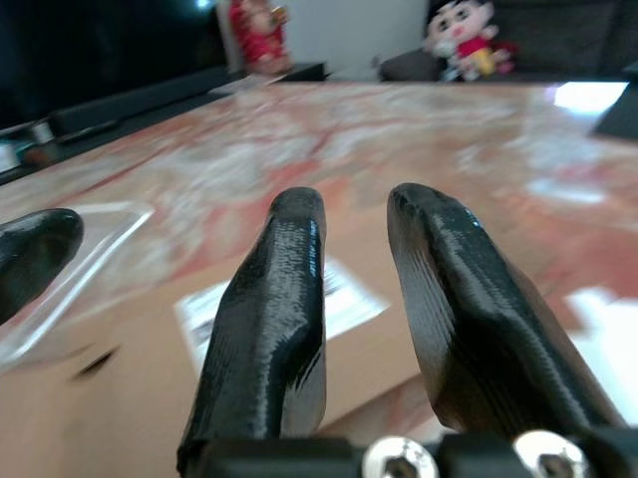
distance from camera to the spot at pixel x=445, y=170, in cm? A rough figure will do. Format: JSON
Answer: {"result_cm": 41}
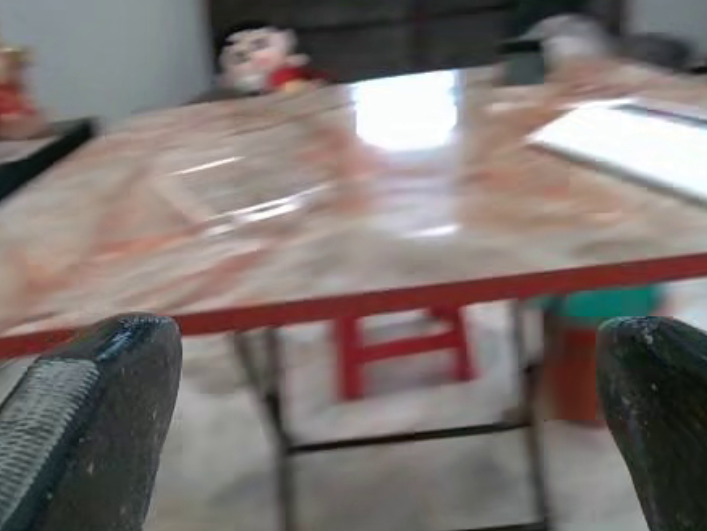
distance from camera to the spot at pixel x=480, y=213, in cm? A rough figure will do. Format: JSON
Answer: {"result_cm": 50}
